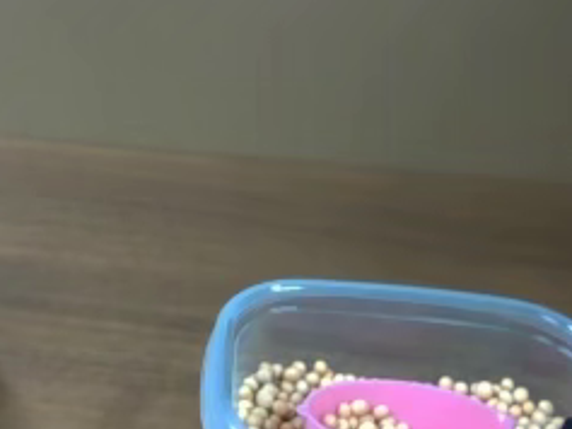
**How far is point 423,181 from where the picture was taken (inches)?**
25 inches or so.

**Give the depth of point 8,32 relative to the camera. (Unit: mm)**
Approximately 576 millimeters.

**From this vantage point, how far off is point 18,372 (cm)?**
That's 38 centimeters.

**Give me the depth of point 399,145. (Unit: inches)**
Approximately 25 inches.

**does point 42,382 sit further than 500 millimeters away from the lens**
No

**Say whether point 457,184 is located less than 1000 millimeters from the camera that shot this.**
Yes

